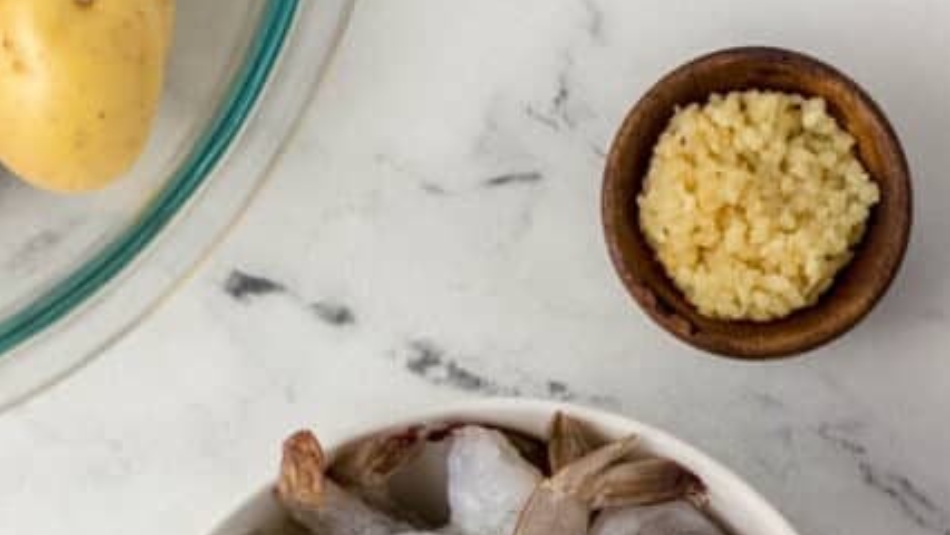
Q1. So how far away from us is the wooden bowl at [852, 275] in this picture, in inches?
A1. Relative to the camera, the wooden bowl at [852, 275] sits at a depth of 29 inches.

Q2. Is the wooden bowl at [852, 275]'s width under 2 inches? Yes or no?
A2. no

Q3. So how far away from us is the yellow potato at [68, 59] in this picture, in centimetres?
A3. The distance from the camera to the yellow potato at [68, 59] is 68 centimetres.

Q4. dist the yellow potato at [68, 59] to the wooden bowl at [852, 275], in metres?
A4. The Euclidean distance from the yellow potato at [68, 59] to the wooden bowl at [852, 275] measures 0.17 metres.

